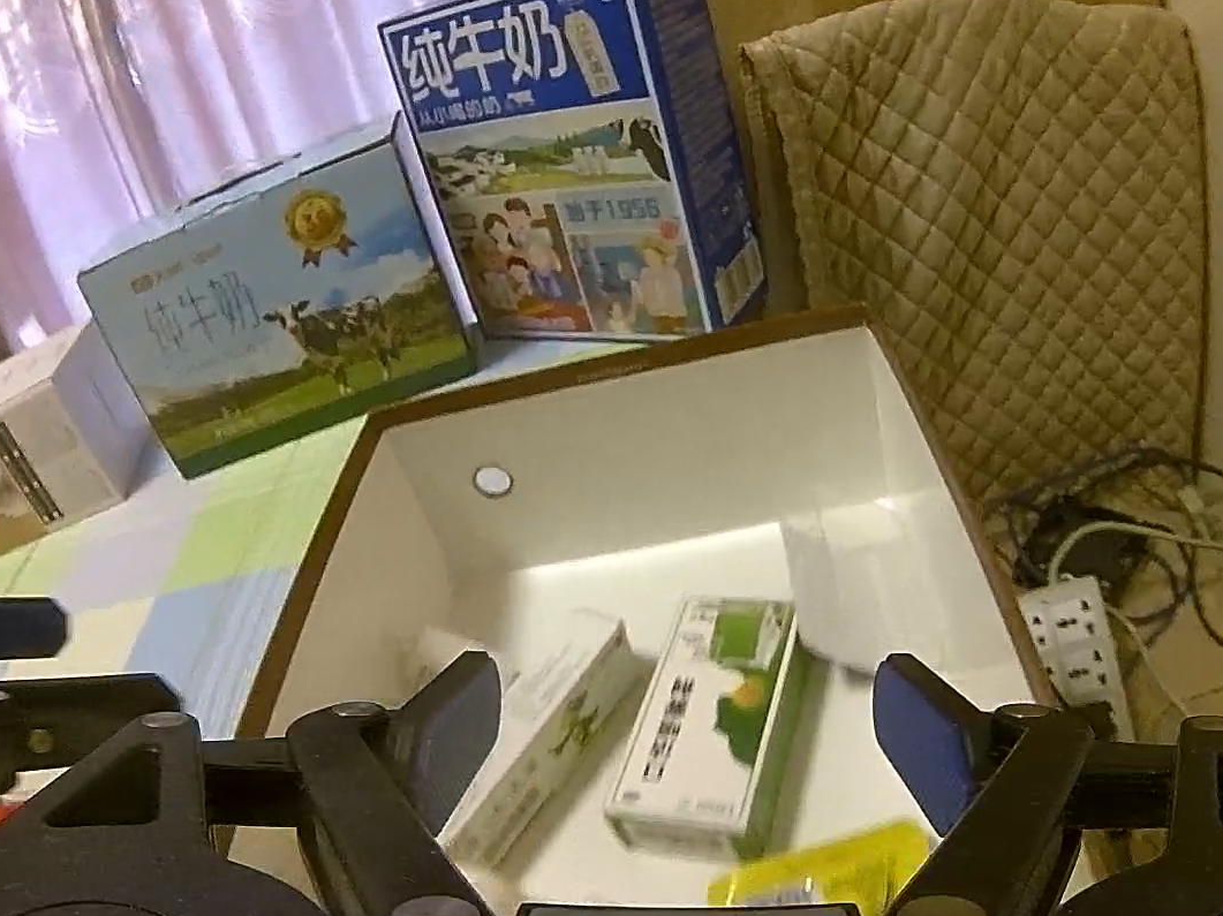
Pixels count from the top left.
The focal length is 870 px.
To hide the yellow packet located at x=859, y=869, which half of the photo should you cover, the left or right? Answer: right
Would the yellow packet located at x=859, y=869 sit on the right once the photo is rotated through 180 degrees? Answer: no
